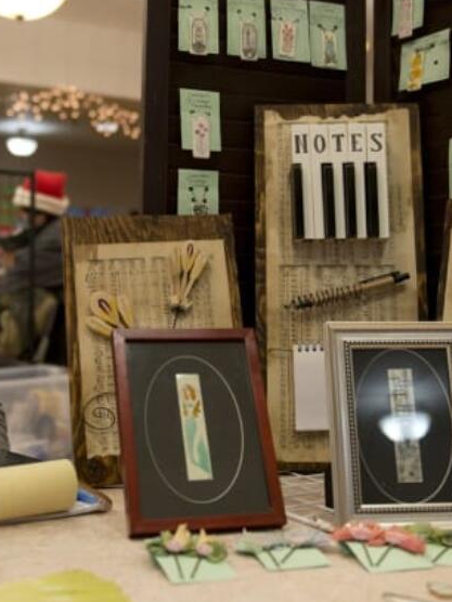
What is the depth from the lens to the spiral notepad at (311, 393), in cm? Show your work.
Edge pixels: (308, 344), (312, 432)
Actual size parallel to the image plane ≈ 12.4 cm
Apparent size = √((312 - 308)² + (432 - 344)²) = 88 px
Focal length ≈ 890 px
Distance from the camera = focal length · actual size / apparent size = 890 · 12.4 / 88 = 125.4 cm
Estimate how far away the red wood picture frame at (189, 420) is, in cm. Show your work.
Edge pixels: (199, 329), (199, 530)
Actual size parallel to the image plane ≈ 22.8 cm
Apparent size = 530 - 329 = 201 px
Distance from the camera = focal length · actual size / apparent size = 890 · 22.8 / 201 = 101.0 cm
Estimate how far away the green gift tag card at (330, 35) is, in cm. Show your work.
Edge pixels: (326, 2), (328, 68)
Actual size parallel to the image plane ≈ 11.3 cm
Apparent size = √((328 - 326)² + (68 - 2)²) = 66 px
Distance from the camera = focal length · actual size / apparent size = 890 · 11.3 / 66 = 152.4 cm
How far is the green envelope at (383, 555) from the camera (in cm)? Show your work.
Edge pixels: (351, 555), (433, 564)
Actual size parallel to the image plane ≈ 8.1 cm
Apparent size = √((433 - 351)² + (564 - 555)²) = 82 px
Distance from the camera = focal length · actual size / apparent size = 890 · 8.1 / 82 = 87.9 cm
